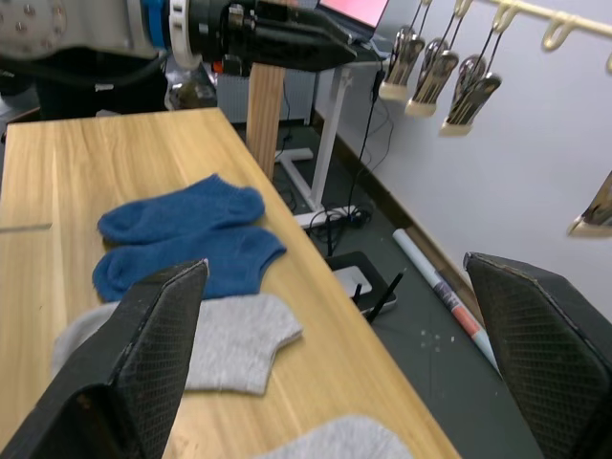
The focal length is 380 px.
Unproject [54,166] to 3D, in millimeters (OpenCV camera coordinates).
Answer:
(-335, -78, 496)

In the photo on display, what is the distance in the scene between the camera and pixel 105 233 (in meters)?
0.397

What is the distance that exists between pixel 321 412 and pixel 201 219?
246mm

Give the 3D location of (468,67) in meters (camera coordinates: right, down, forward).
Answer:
(0.108, -0.105, 0.246)

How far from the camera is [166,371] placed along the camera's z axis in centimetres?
7.5

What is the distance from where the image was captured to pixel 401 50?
0.852ft

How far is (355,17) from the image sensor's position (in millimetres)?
1263

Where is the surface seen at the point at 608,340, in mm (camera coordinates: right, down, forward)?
(52, 20, 63)

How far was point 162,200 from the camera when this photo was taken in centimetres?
45.2

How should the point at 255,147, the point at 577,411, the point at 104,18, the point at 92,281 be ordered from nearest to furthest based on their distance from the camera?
the point at 577,411 → the point at 104,18 → the point at 92,281 → the point at 255,147

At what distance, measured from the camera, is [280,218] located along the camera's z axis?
47.5 cm

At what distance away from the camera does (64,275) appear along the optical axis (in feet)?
1.225

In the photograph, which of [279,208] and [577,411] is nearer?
[577,411]

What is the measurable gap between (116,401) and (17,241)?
440 mm

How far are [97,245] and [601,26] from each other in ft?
1.484

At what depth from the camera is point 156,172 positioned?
517 millimetres

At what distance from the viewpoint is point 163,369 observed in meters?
0.073

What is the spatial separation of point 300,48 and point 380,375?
0.931ft

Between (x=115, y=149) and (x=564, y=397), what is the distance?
1.946ft

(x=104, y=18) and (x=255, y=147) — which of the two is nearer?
(x=104, y=18)

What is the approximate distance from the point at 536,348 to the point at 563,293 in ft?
0.040

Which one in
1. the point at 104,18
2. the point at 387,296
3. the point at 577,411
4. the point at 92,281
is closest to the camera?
the point at 577,411

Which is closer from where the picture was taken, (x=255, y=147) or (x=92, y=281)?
(x=92, y=281)
